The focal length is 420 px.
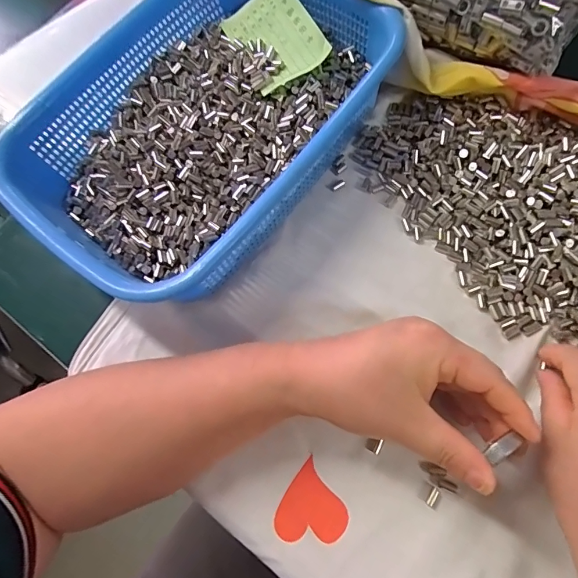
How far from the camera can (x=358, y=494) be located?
26.4 centimetres

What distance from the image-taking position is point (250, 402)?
0.227 meters

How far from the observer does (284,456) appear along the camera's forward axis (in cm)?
27.9

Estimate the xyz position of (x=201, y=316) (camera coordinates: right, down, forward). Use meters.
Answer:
(-0.064, 0.020, 0.318)

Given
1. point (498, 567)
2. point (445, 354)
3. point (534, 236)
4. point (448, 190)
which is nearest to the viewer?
point (445, 354)

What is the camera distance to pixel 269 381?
0.227 meters

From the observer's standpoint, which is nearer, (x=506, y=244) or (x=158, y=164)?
(x=506, y=244)

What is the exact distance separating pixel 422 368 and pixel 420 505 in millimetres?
102

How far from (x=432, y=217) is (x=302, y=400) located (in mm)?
177

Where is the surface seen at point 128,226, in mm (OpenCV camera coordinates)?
(-118, -46, 321)

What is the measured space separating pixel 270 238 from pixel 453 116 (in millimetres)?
173

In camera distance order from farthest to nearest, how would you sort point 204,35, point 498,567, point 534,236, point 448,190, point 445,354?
point 204,35, point 448,190, point 534,236, point 498,567, point 445,354

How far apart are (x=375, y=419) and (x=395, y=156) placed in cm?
21.1

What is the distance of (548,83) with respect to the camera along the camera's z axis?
0.279 metres

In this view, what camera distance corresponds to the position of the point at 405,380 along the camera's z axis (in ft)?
0.692

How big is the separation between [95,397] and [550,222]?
1.024 ft

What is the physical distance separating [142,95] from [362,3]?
19.1cm

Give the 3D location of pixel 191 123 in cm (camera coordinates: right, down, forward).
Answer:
(-7.8, -13.4, 34.4)

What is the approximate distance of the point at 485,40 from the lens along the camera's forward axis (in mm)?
289

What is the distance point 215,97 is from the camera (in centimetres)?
34.5

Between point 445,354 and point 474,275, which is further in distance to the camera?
point 474,275

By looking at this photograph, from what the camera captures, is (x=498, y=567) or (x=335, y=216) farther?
(x=335, y=216)

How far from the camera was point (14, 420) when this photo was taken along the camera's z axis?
0.845ft
